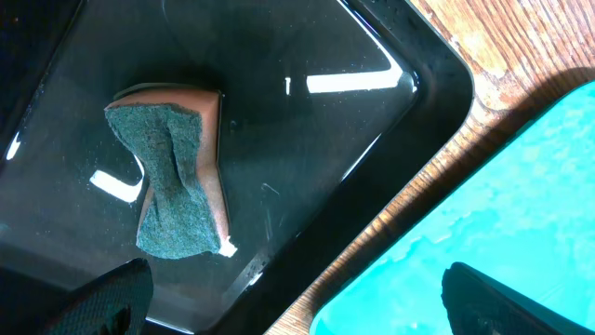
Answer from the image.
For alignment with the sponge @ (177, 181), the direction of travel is left.
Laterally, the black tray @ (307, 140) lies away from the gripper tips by 0.5 cm to the right.
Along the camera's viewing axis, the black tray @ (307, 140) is 18.8 cm out.
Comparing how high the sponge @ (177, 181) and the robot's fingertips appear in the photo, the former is higher.
